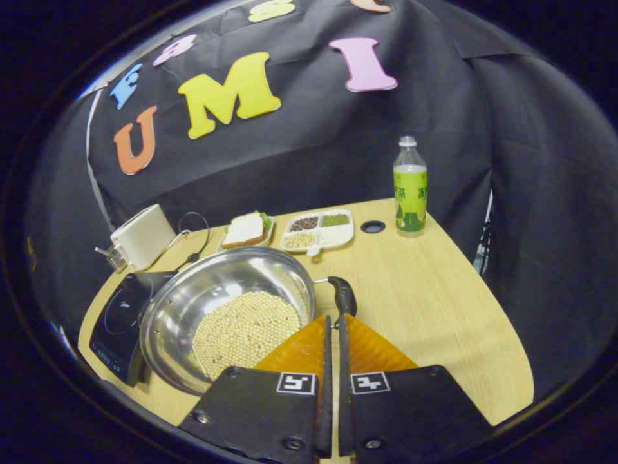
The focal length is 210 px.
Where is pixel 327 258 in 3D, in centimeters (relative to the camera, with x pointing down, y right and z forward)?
(5.5, 3.3, 37.0)

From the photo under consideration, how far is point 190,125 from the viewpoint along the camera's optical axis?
1.878ft

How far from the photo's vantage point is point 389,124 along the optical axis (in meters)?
0.536

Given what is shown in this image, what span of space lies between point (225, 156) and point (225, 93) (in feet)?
0.889

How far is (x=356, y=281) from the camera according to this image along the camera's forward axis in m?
0.299

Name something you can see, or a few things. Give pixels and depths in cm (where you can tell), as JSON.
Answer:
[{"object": "cooktop", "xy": [118, 315]}, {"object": "bean-filled pot", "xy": [219, 299], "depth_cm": 30.9}]

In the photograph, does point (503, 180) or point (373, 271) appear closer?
point (373, 271)

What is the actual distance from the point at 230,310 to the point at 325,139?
1.921 ft

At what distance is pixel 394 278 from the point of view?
278mm

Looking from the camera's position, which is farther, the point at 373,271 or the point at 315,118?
the point at 315,118

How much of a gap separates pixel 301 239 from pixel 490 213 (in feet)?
2.379

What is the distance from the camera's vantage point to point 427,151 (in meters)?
0.546

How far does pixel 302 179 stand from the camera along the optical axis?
2.203ft

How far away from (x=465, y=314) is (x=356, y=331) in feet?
0.575

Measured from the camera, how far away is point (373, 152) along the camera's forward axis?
59.7 centimetres

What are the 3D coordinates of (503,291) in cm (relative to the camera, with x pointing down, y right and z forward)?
(25.8, 73.5, 49.4)

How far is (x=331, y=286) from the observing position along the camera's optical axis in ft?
0.999

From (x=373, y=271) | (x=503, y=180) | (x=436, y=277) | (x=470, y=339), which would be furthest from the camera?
(x=503, y=180)
